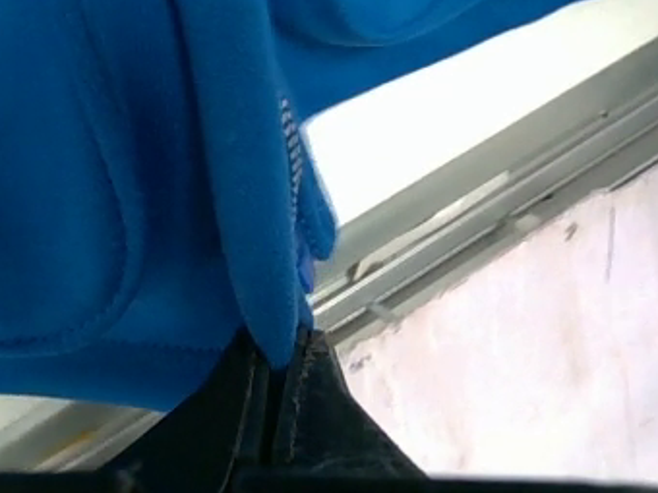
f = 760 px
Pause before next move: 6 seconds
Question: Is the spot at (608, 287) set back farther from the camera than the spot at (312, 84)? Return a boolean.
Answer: True

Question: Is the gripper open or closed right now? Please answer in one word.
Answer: Closed

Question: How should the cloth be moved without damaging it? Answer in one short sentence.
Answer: Lift it slowly so it doesn't snag on the metal frame.

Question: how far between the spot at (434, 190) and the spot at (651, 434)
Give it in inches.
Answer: 8.2 inches.

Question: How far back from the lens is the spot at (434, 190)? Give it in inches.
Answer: 10.2 inches.

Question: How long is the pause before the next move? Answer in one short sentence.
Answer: The pause lasts 6 seconds.

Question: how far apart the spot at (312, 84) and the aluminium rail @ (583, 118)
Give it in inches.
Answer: 4.8 inches.

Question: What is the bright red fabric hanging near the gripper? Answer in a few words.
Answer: The fabric is blue, not red.

